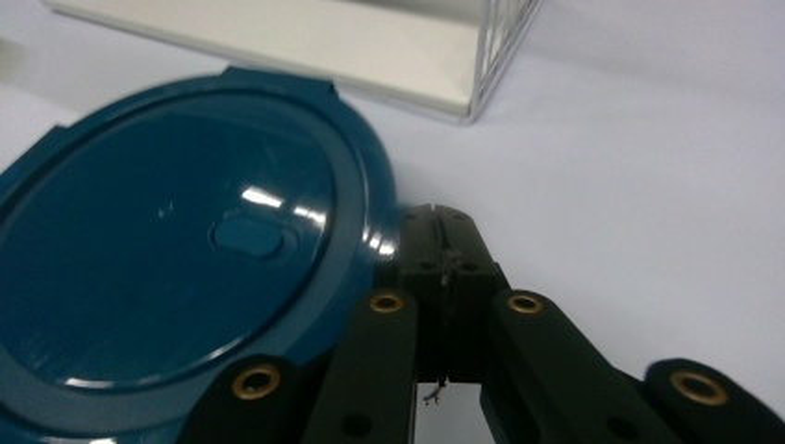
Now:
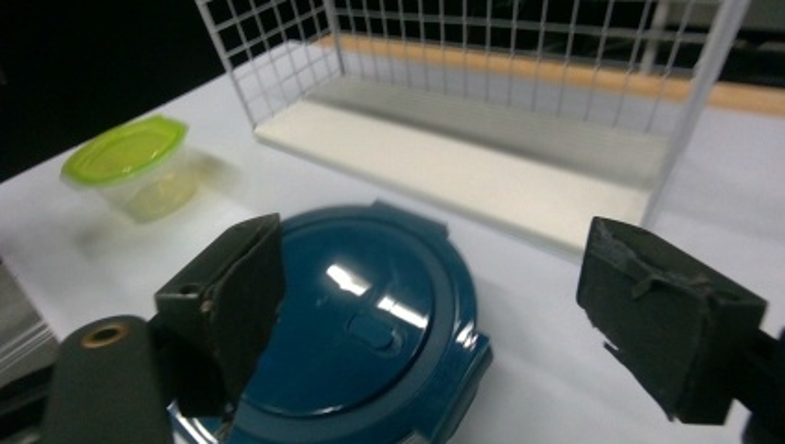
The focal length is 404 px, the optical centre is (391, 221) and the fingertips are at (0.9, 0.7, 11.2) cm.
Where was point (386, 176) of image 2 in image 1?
[222, 43]
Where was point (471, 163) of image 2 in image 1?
[319, 18]
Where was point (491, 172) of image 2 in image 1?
[339, 25]
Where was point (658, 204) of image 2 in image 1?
[514, 45]
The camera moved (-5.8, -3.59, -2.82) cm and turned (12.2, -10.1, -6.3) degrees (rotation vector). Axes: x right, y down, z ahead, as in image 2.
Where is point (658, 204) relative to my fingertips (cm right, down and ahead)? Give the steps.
In image 1: (514, 45)
Lens distortion: small
Without the rotation = (514, 45) rotated by (-12.2, 10.1, 6.3) degrees = (601, 149)
Shift in x = 601 - 658 = -57 px
Pixels from centre = 601 - 391 = 210 px
Depth = (focal length × move right - pixels from centre × move ahead) / shift = (404 × (-5.8) - 210 × (-2.82)) / (-57) = (-2343.2 - (-592.2)) / (-57) = -1751 / (-57) = 30.7 cm
Right of the camera ≈ 20.5 cm
Down from the camera ≈ -1.3 cm
From the fingertips = (right, down, depth) - fingertips = (20.5, -1.3, 30.7) - (0.9, 0.7, 11.2) = (19.6, -2.0, 19.5) cm
Between the fingers? no
